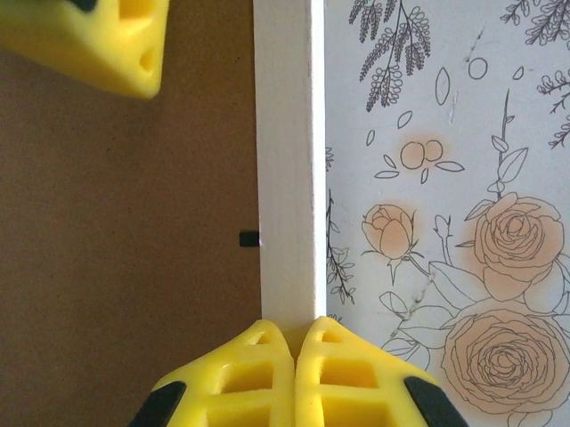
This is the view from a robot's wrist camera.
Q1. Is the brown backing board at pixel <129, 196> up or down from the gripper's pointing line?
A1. up

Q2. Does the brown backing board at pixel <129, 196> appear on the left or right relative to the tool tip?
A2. left

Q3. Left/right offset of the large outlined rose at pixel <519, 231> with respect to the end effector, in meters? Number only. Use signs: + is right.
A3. 0.072

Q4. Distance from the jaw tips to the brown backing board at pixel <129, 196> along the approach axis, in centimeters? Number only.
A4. 3.2

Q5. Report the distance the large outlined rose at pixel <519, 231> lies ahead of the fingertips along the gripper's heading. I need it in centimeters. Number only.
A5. 2.7

